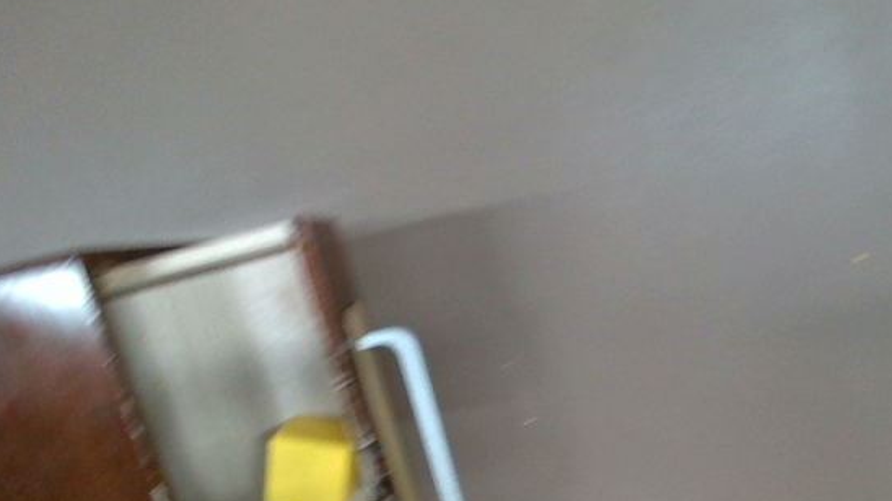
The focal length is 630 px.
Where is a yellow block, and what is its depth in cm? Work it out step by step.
Pixel: (310, 456)
Endpoints: (265, 462), (355, 469)
Apparent size = √((355 - 265)² + (469 - 462)²) = 90 px
Physical size ≈ 5.9 cm
Distance from the camera = focal length × physical size / apparent size = 630 × 5.9 / 90 = 41.3 cm
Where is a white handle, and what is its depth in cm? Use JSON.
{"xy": [397, 339], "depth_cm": 41.9}
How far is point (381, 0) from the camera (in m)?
0.502
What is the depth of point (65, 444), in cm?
36.4
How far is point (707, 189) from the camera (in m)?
0.522
